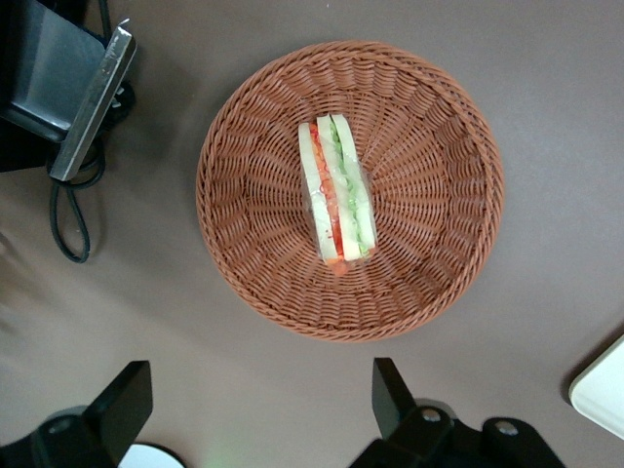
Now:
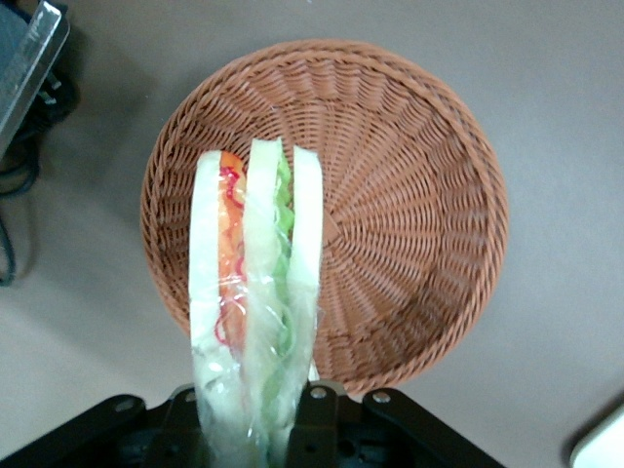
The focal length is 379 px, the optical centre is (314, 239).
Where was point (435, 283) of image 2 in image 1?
[444, 242]
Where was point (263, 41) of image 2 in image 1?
[290, 42]
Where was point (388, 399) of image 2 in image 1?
on the gripper
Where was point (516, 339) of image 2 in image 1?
[518, 289]
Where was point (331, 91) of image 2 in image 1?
[350, 82]
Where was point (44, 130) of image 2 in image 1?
[109, 129]
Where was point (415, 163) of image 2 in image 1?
[424, 140]
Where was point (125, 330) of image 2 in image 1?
[181, 296]
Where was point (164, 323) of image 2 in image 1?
[214, 288]
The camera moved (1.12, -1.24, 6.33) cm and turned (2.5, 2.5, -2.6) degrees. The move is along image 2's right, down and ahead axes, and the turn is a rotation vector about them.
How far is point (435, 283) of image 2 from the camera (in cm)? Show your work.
Match in image 1: (444, 242)
Lens distortion: small
With the camera's turn undone = (444, 242) rotated by (-2.5, -2.5, 2.6) degrees = (425, 264)
Parallax in y = 264 - 283 = -19 px
Pixels from centre = 264 - 239 = 25 px
Depth = (focal length * move down - pixels from centre * move ahead) / parallax = (379 * (-1.24) - 25 * 6.33) / (-19) = (-469.96 - 158.25) / (-19) = -628.21 / (-19) = 33.1 cm
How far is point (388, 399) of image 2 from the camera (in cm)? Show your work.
Match in image 1: it moves with the camera, so can't triangulate
Estimated depth ~ 11.0 cm
